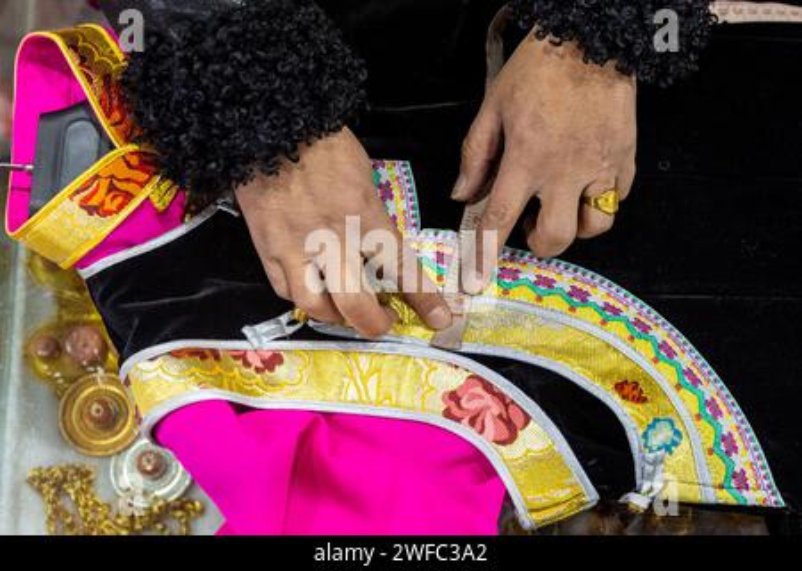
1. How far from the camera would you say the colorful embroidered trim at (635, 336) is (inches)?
34.3 in
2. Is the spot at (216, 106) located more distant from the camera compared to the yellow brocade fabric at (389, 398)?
no
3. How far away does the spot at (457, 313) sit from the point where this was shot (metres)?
0.850 m
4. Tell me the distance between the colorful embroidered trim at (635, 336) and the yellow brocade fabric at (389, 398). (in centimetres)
16.8 cm
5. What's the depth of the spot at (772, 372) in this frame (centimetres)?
88.6 cm
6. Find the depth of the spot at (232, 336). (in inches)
33.1 in
